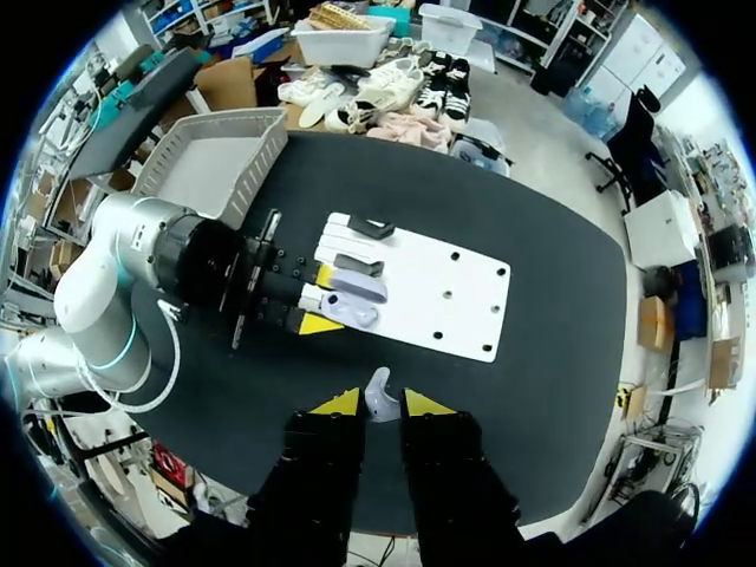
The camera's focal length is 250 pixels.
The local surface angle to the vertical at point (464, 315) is 90 degrees.
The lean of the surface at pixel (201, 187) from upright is 90 degrees.
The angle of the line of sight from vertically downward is 13 degrees.
